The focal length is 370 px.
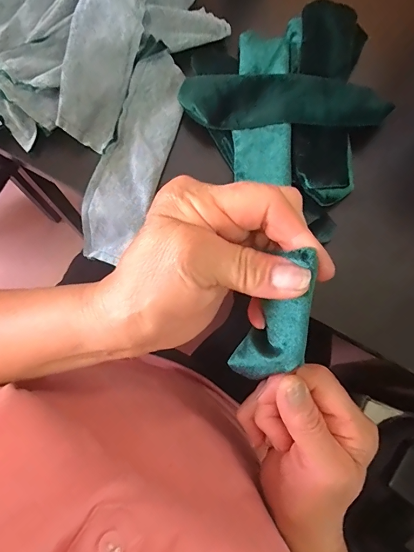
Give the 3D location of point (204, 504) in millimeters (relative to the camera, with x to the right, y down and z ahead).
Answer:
(-2, 141, 228)

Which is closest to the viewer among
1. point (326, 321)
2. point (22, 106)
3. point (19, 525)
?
point (19, 525)

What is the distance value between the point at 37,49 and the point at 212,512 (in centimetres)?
34.9

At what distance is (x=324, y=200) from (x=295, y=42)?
153 mm

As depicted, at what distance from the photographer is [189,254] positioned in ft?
0.554

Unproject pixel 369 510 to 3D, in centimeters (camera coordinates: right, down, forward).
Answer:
(21.3, 30.7, 48.4)

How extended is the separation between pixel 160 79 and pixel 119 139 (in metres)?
0.063

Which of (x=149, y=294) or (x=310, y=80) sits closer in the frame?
(x=149, y=294)

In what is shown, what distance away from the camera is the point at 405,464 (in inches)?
19.50

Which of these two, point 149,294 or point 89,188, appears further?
point 89,188

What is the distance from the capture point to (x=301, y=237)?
0.586 feet

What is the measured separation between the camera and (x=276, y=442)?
25.1 cm

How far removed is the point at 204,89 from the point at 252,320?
0.193m

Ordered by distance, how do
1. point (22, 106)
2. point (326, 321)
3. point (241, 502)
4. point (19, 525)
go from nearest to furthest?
point (19, 525) → point (241, 502) → point (22, 106) → point (326, 321)

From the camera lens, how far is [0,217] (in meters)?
1.048

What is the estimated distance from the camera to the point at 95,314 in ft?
0.646

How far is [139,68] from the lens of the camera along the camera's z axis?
0.298 metres

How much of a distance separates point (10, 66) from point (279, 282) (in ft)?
0.852

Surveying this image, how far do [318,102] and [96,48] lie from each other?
0.573 feet

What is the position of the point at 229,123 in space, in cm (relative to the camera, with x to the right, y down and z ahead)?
(1.8, -12.1, 29.4)

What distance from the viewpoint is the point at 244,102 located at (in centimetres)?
29.5

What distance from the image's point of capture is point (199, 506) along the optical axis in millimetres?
223

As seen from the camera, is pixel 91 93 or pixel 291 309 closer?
pixel 291 309
